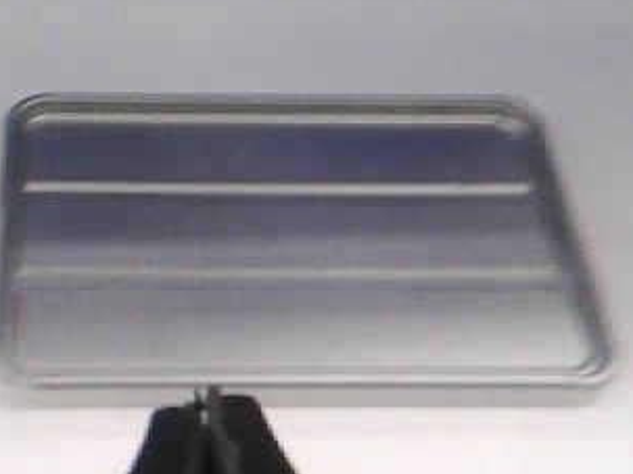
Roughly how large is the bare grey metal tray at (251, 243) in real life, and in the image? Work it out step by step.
True size ≈ 23.2 cm
Edge pixels: (3, 241), (575, 241)
Size in the image = 575 − 3 = 572 px
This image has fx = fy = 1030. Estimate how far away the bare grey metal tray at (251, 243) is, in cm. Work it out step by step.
Distance from the camera = focal length × true size ÷ size in the image = 1030 × 23.2 ÷ 572 = 41.8 cm
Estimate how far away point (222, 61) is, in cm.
48.8
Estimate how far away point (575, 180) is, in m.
0.448
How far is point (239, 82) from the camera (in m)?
0.480
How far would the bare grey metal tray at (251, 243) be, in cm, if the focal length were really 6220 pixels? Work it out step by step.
Distance from the camera = focal length × true size ÷ size in the image = 6220 × 23.2 ÷ 572 = 252.3 cm
